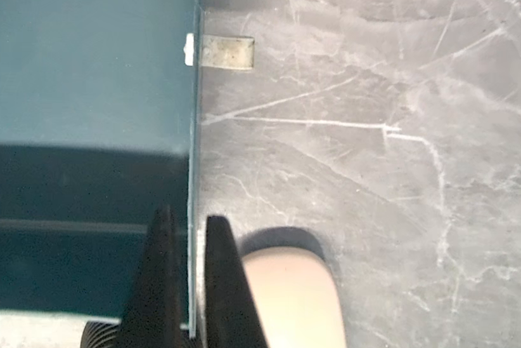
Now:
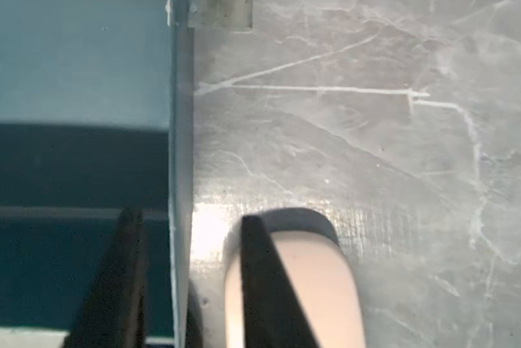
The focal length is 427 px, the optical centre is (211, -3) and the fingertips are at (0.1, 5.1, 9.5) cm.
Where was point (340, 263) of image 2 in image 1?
[325, 278]
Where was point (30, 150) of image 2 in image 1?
[59, 170]
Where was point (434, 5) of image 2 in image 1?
[403, 53]
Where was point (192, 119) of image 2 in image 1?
[199, 145]
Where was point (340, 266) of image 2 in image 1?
[325, 281]
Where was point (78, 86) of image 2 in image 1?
[102, 114]
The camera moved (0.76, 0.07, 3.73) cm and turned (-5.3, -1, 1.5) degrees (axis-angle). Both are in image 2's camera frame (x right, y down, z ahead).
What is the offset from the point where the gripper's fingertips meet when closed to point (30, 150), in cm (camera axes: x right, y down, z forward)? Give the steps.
Match in image 1: (59, 170)
Lens distortion: small
With the camera's turn undone = (59, 170) rotated by (5.3, 1, -1.5) degrees = (76, 128)
Parallax in x = 76 - 30 = 46 px
Pixels from centre = 76 - 211 = -135 px
Depth = (focal length * move right - pixels from centre * move ahead) / parallax = (427 * 0.76 - (-135) * 3.73) / 46 = (324.52 - (-503.55)) / 46 = 828.07 / 46 = 18.0 cm
Right of the camera: about -7.6 cm
Down from the camera: about 6.0 cm
From the fingertips = (right, down, depth) - fingertips = (-7.6, 6.0, 18.0) - (0.1, 5.1, 9.5) = (-7.7, 0.9, 8.5) cm
Between the fingers? no
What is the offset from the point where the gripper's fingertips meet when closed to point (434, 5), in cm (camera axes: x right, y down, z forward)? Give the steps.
Match in image 1: (403, 53)
Lens distortion: small
With the camera's turn undone = (403, 53) rotated by (5.3, 1, -1.5) degrees = (411, 8)
Parallax in x = 411 - 434 = -23 px
Pixels from centre = 411 - 211 = 200 px
Depth = (focal length * move right - pixels from centre * move ahead) / parallax = (427 * 0.76 - 200 * 3.73) / (-23) = (324.52 - 746) / (-23) = -421.48 / (-23) = 18.3 cm
Right of the camera = (x - centre x) * depth / focal length = (434 - 211) * 18.3 / 427 = 9.6 cm
Down from the camera = (y - centre y) * depth / focal length = (5 - (-3)) * 18.3 / 427 = 0.3 cm
From the fingertips = (right, down, depth) - fingertips = (9.6, 0.3, 18.3) - (0.1, 5.1, 9.5) = (9.5, -4.8, 8.8) cm
Between the fingers? no
